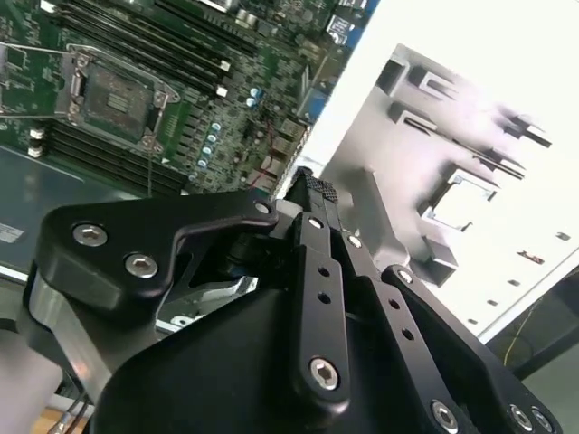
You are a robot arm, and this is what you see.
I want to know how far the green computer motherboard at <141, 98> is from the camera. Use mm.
Around 328 mm
